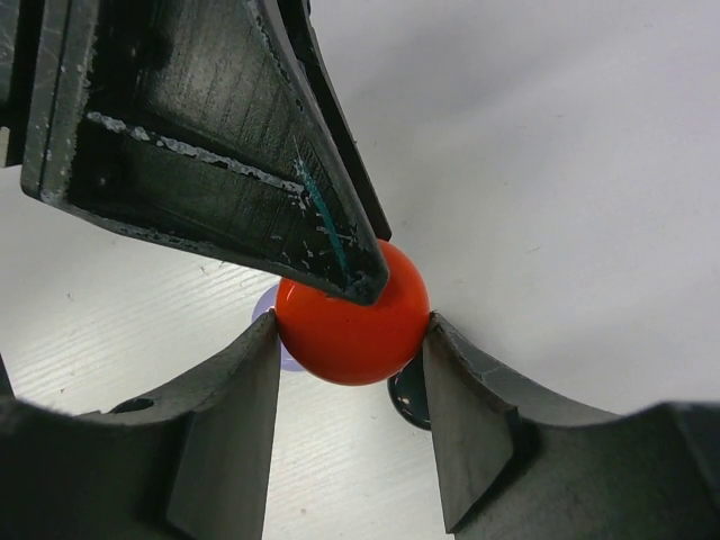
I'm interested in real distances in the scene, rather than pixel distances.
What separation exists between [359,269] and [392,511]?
7.00 inches

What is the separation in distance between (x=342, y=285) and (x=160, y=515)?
2.77 inches

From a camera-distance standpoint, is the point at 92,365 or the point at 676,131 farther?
the point at 92,365

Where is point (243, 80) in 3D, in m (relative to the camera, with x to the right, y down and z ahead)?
(-0.026, -0.042, 0.096)

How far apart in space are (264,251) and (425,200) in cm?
14.6

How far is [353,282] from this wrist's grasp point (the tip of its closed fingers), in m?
0.03

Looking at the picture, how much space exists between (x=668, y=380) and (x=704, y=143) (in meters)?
0.12

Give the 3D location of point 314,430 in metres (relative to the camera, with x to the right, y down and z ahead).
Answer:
(-0.026, 0.089, 0.245)

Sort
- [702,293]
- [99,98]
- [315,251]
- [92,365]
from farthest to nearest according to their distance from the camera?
[92,365]
[702,293]
[315,251]
[99,98]

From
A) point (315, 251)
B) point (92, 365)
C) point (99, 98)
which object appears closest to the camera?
point (99, 98)

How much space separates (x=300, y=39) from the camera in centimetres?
12.7

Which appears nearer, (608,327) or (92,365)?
(608,327)

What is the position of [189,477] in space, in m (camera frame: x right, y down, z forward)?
(-0.024, 0.029, 0.062)

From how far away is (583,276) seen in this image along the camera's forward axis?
22.9 centimetres

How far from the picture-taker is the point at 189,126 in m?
0.10

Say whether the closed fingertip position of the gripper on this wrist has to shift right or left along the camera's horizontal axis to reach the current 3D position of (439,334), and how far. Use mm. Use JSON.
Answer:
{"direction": "right", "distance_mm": 24}

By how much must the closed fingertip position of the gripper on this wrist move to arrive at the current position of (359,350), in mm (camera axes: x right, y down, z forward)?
(2, 7, -17)

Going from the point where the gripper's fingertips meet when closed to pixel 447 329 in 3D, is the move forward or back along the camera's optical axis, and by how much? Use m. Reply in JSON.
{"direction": "back", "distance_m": 0.025}

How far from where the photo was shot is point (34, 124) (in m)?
0.09

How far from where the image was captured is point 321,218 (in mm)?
111

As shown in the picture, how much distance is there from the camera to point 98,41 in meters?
0.08

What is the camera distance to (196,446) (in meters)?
0.06

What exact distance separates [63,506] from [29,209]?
30.8 cm

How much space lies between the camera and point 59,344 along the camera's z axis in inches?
10.70

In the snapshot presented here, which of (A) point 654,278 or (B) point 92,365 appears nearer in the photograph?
(A) point 654,278

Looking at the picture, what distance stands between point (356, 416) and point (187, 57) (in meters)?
0.20

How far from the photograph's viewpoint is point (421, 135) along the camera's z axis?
9.64 inches
